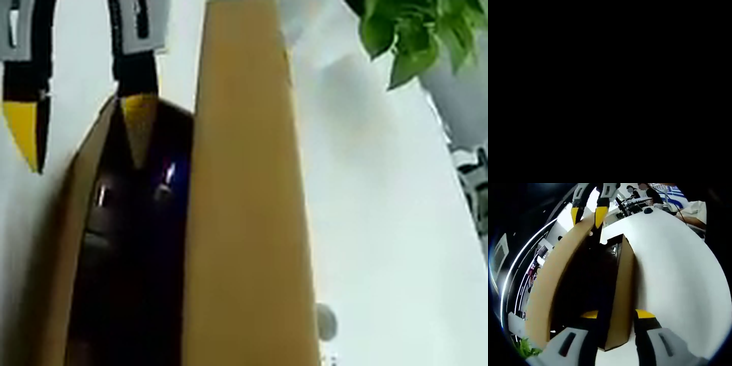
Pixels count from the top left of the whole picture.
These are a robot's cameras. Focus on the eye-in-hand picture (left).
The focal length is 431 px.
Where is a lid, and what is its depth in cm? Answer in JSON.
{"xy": [248, 226], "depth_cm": 14.1}
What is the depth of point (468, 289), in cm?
70.2
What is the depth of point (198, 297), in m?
0.129
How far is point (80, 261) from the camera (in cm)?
22.3
